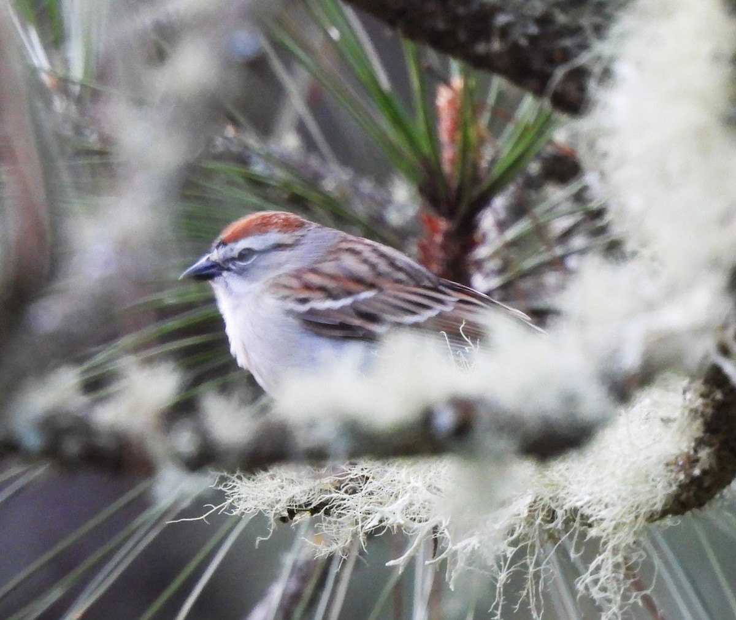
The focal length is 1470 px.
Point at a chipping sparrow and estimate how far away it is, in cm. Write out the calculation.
Location: (325, 294)
Edges: (181, 276), (525, 317)
Size in the image = sqrt((525 - 181)^2 + (317 - 276)^2) = 346 px
True size ≈ 9.2 cm
Distance = focal length * true size / size in the image = 1470 * 9.2 / 346 = 39.1 cm
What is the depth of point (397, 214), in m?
0.413
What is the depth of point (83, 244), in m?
0.225
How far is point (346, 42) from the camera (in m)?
0.360
